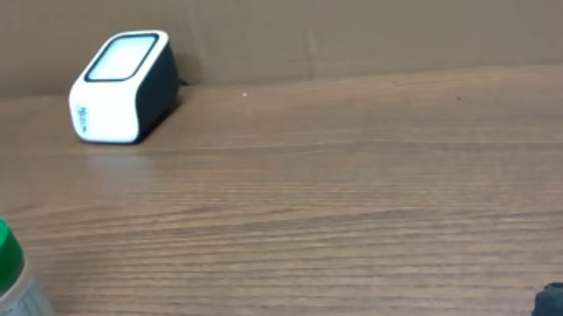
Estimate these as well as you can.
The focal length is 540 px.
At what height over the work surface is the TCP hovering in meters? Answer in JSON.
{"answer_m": 0.183}
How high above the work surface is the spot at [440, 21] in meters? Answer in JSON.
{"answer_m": 0.058}
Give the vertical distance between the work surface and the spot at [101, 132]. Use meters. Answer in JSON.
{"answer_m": 0.016}
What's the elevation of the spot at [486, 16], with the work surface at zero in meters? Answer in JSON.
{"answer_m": 0.058}
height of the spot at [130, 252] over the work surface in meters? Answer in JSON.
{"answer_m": 0.000}
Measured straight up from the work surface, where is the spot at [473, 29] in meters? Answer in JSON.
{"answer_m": 0.046}
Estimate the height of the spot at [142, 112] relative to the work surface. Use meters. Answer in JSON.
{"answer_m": 0.031}
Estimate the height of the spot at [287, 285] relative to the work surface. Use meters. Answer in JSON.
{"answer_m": 0.000}
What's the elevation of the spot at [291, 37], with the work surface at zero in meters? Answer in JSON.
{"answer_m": 0.053}
